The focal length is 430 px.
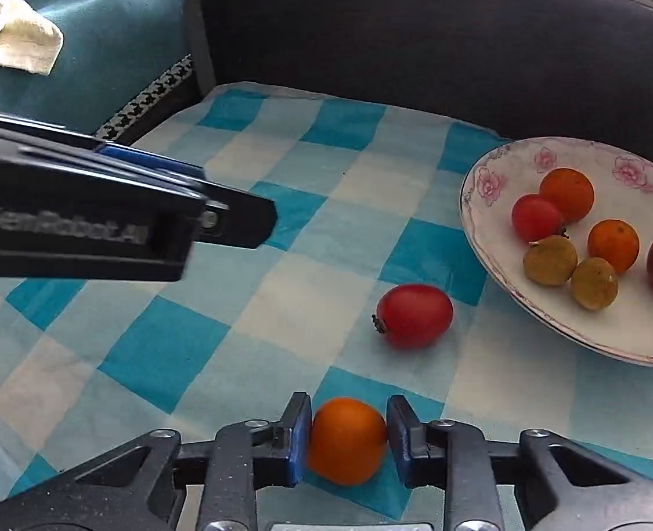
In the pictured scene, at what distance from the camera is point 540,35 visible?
24.1cm

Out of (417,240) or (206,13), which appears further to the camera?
(206,13)

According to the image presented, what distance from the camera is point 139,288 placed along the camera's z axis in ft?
0.788

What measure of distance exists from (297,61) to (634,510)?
0.392 m

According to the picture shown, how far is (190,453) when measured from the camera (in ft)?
0.285

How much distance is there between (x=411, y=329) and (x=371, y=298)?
4.3 centimetres

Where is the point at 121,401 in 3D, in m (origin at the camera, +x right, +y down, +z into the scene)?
(-0.102, 0.064, 0.187)

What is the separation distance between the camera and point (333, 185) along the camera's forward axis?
289 mm

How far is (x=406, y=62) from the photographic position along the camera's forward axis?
0.311m

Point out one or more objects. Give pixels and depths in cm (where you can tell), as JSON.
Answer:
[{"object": "white floral plate", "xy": [643, 351]}, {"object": "cream towel", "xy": [14, 35]}, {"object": "loose red tomato", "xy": [414, 316], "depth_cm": 18.1}]

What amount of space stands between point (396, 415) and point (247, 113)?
326 mm

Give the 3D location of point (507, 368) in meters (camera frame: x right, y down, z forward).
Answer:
(0.082, 0.046, 0.180)

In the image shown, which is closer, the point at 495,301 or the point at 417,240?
the point at 495,301

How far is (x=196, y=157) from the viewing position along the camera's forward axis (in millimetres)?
333

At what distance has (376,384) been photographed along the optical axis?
0.185m

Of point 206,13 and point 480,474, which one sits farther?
point 206,13

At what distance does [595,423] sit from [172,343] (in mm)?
208

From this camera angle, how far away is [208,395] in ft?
0.617
